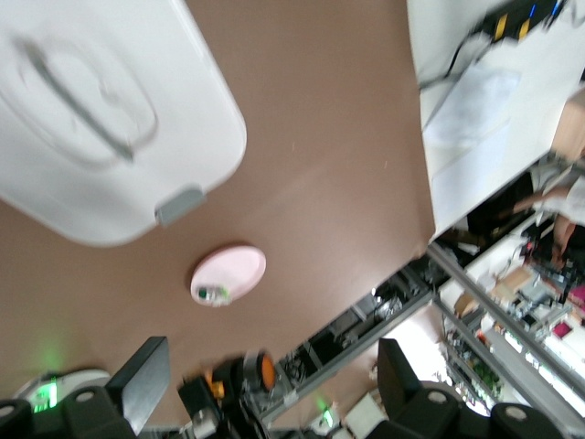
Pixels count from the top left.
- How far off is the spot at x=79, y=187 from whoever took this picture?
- Around 35.6 cm.
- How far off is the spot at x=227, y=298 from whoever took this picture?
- Around 84.3 cm.
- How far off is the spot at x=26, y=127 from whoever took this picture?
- Around 30.3 cm.
